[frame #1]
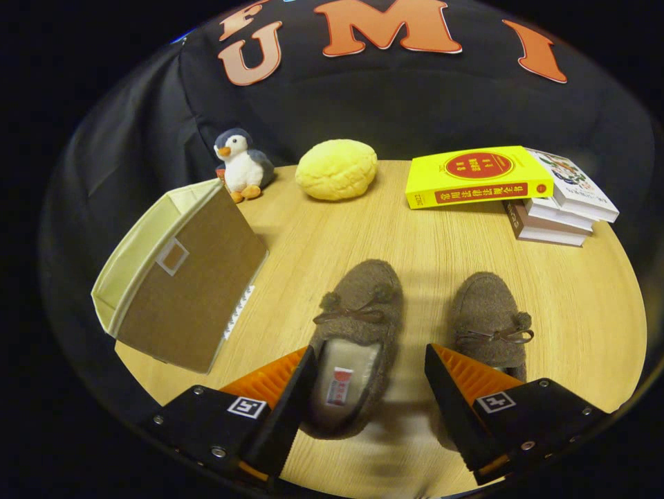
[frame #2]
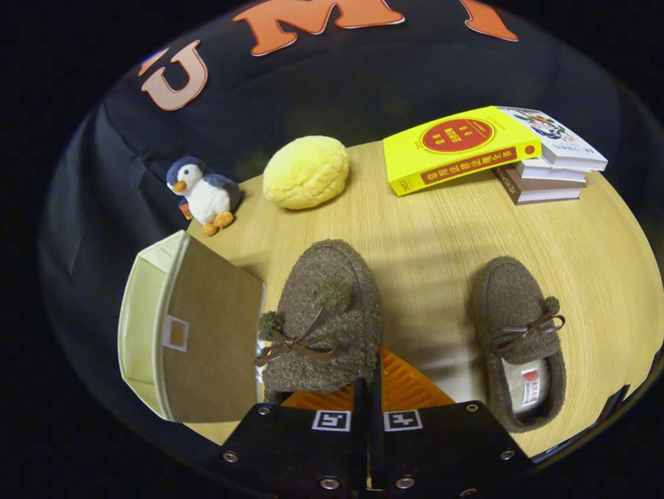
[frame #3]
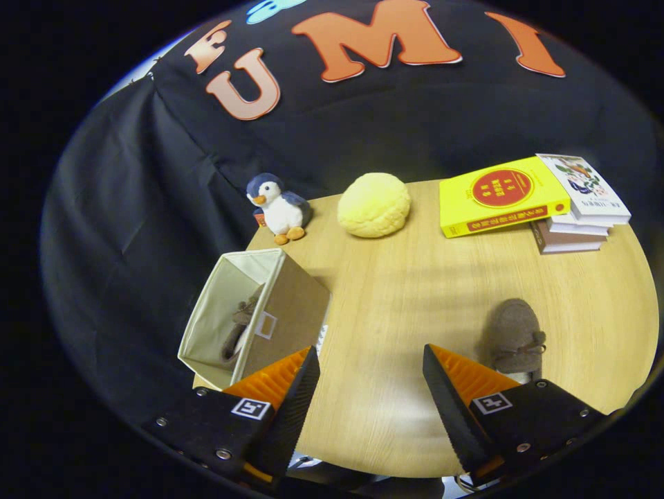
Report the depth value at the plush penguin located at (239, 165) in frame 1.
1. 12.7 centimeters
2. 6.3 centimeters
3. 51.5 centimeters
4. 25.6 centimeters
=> 3. 51.5 centimeters
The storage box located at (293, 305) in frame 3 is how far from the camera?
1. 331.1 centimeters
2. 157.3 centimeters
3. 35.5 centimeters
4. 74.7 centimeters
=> 3. 35.5 centimeters
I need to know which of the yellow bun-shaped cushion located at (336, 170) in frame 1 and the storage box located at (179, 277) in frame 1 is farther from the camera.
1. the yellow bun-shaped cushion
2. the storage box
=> 1. the yellow bun-shaped cushion
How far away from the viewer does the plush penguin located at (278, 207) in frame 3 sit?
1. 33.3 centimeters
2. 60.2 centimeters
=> 2. 60.2 centimeters
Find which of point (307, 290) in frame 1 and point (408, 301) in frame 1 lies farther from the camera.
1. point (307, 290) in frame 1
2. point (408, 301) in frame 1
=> 1. point (307, 290) in frame 1
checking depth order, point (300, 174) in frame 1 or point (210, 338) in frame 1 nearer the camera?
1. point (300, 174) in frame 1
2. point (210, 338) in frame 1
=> 2. point (210, 338) in frame 1
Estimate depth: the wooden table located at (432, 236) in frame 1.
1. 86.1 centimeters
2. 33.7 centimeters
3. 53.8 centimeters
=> 2. 33.7 centimeters
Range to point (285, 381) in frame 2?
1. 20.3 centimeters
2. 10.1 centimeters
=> 2. 10.1 centimeters
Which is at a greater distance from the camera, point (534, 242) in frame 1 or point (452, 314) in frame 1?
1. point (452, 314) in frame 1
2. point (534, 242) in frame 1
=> 2. point (534, 242) in frame 1
